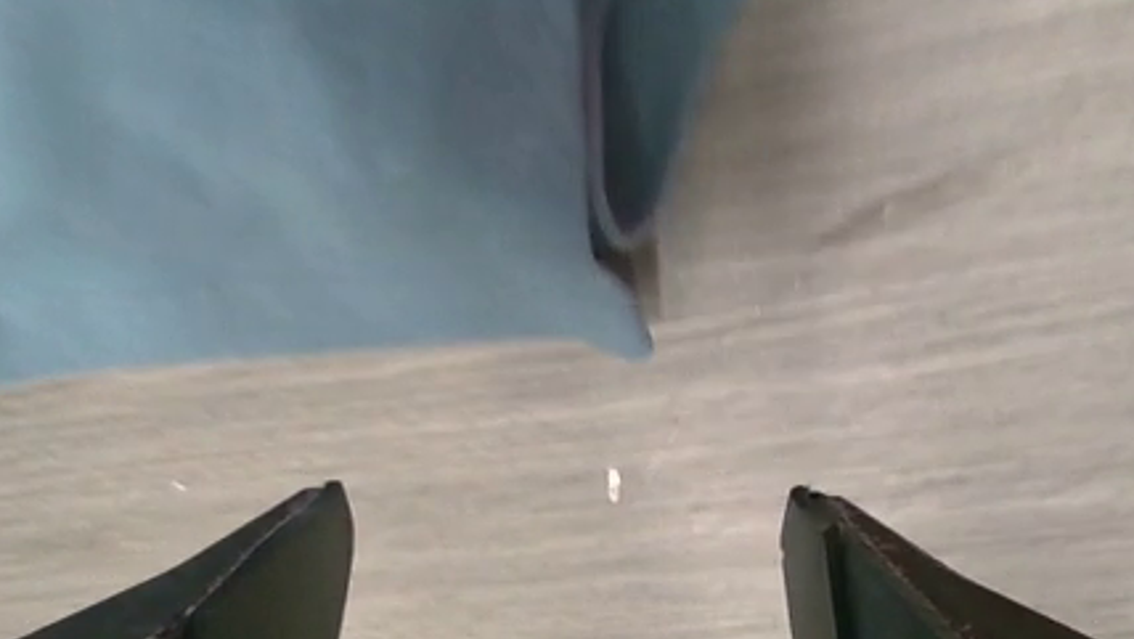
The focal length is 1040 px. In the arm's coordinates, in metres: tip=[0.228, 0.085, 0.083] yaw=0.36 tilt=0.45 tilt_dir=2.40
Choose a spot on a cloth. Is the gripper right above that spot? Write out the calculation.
Cloth: pixel (154, 57)
Spot straight below the gripper: (644, 331)
Offset right in the image: about -0.083 m
Offset up in the image: about 0.054 m
Image right, in the arm's axes = (cos(yaw), sin(yaw)) = (cos(0.36), sin(0.36)) = (0.936, 0.352)
Image up, in the arm's axes = (-sin(yaw), cos(yaw)) = (-0.352, 0.936)
Move = offset right * image right + offset up * image up = -0.083 * (0.936, 0.352) + 0.054 * (-0.352, 0.936) = (-0.097, 0.021) m
New position = tip + move = (0.228, 0.085) + (-0.097, 0.021) = (0.131, 0.106) m
Length of the move = sqrt((-0.097)^2 + 0.021^2) = 0.099 m
Lined up (within 0.02 m)? 0.099 >= 0.02, so no
